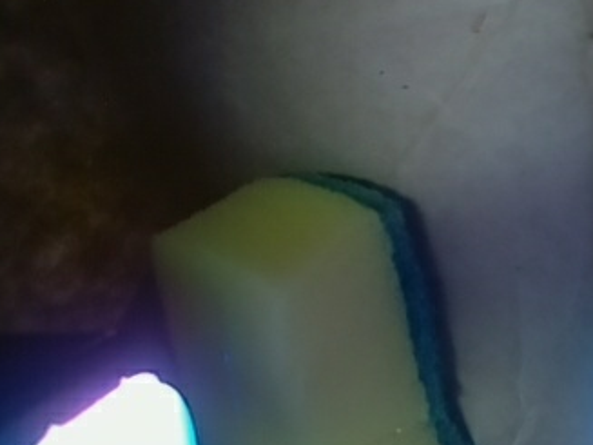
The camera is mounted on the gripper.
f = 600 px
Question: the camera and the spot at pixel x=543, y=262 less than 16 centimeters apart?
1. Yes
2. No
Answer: 1

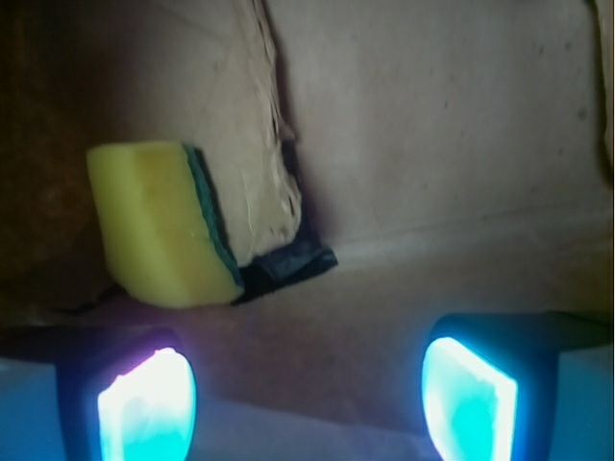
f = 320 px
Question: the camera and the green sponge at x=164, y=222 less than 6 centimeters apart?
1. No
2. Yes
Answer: 1

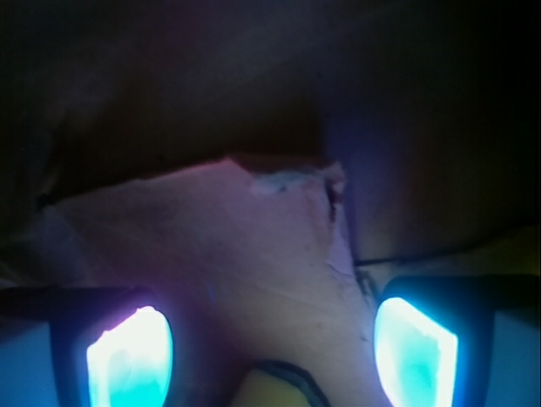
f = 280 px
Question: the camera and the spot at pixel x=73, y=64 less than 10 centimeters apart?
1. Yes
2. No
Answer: 1

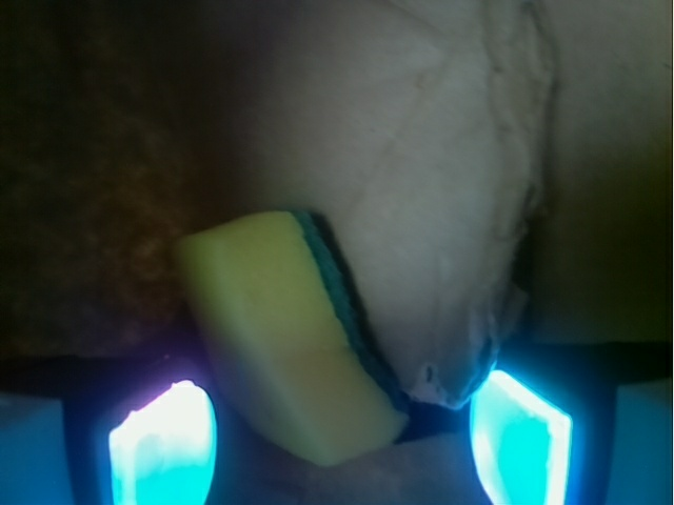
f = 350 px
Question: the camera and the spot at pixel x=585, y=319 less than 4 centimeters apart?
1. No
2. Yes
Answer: 1

